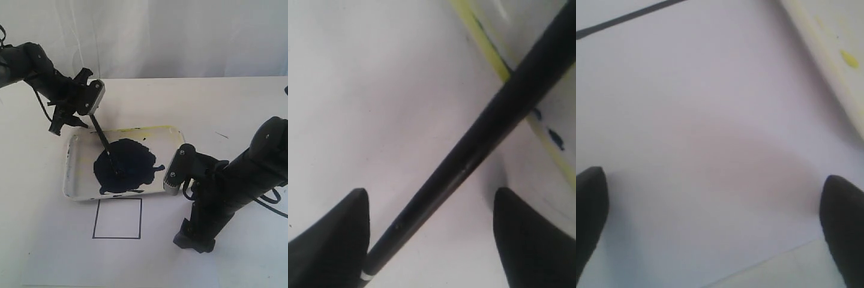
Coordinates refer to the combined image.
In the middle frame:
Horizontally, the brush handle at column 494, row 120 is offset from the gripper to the right.
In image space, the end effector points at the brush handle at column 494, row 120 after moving up.
